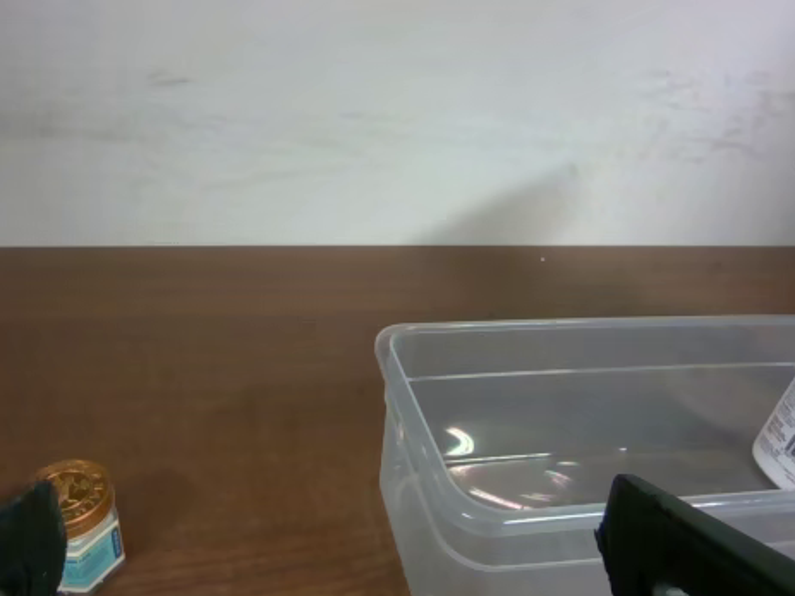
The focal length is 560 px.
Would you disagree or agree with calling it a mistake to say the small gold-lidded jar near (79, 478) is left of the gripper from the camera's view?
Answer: Disagree
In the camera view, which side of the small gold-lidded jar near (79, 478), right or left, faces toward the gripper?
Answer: Right
